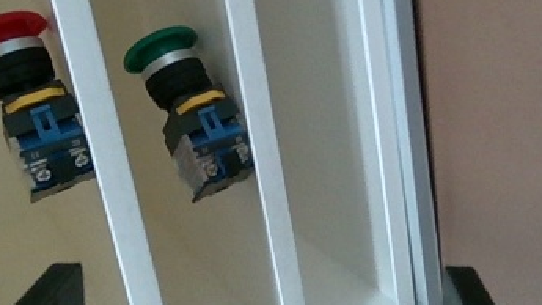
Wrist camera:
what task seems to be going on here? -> maybe picking or sorting push buttons
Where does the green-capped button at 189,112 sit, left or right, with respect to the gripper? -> Left, I think.
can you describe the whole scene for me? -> a pale container with light dividers is seen from a gripper's camera, with two push-button switches lying in separate compartments, one red-topped and one green-topped. both have black and blue bodies with a yellow piece, and the compartment to the right of the green one looks empty. a plain brownish-pink surface is off to the right, and two dark gripper tips poke in along the bottom.
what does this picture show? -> a red push button and a green push button, each sitting in its own section of a pale divided tray, with dark gripper tips at the bottom edge.
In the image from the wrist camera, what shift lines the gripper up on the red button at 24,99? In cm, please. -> I'd say 10.8 centimeters left and 4.1 centimeters up.
